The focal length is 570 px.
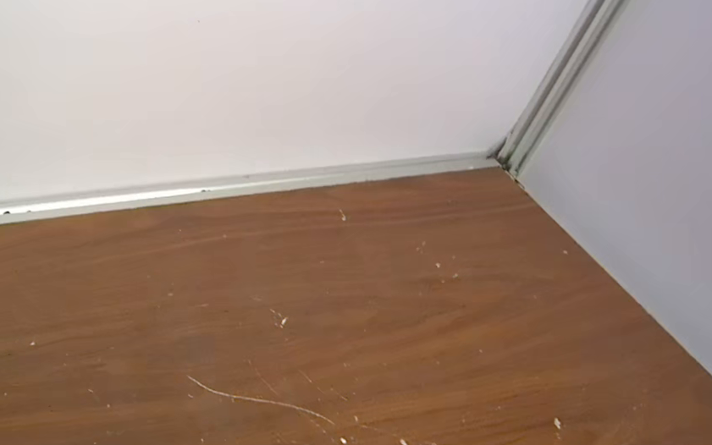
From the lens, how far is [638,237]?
0.851m

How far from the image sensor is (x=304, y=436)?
0.521 m

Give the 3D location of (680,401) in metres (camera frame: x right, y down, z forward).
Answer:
(0.319, 0.177, 0.729)

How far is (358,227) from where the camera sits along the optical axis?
0.755 metres

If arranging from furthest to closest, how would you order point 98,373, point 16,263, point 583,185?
point 583,185 → point 16,263 → point 98,373

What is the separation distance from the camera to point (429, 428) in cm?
57.9

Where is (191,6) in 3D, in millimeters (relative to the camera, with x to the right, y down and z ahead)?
(-167, -206, 568)

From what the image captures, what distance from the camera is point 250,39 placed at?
630 millimetres

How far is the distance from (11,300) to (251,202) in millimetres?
320

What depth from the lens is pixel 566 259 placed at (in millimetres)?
851

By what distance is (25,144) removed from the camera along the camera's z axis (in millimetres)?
559

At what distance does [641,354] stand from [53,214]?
2.231ft

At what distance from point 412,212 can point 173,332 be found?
38.1 centimetres

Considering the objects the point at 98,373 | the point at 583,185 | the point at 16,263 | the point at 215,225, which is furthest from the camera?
the point at 583,185

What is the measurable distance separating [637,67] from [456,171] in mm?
230

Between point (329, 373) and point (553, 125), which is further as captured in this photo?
point (553, 125)

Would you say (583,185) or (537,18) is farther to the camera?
(583,185)

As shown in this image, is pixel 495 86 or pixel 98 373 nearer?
pixel 98 373

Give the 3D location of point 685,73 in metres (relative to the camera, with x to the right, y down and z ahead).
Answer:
(0.346, -0.156, 0.794)

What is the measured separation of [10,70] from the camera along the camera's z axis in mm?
501

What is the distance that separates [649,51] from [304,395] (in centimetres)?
57.6

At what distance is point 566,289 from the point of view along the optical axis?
80.4 cm

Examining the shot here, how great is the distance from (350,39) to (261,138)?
15.0 centimetres
